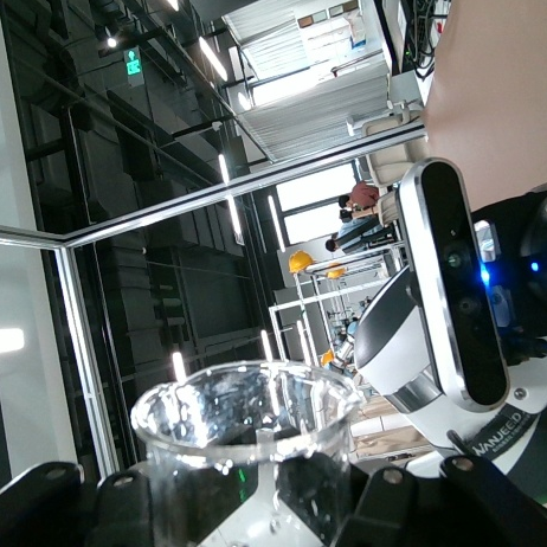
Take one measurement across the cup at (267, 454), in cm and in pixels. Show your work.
Physical size ≈ 4.5 cm
Edges: (147, 454), (348, 454)
Size in the image = 348 - 147 = 201 px
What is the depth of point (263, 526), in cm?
9.4
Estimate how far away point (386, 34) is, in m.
1.168
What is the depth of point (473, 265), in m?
0.181
